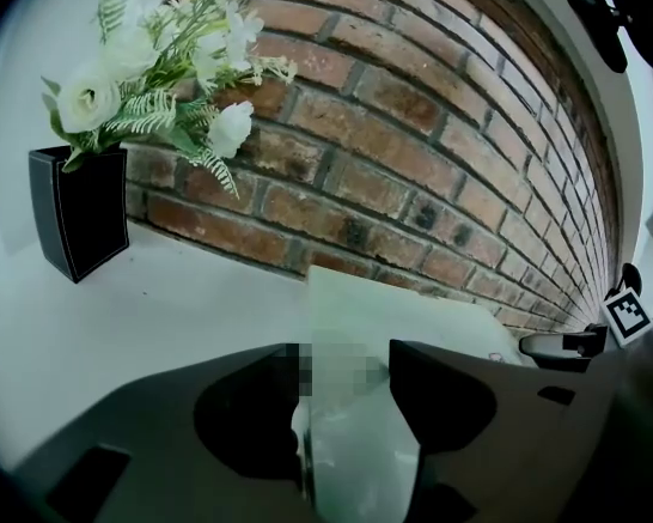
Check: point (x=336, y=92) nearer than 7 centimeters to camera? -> No.
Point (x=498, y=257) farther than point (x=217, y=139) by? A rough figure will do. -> I'd say 12 centimeters.
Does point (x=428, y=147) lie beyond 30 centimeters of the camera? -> No.
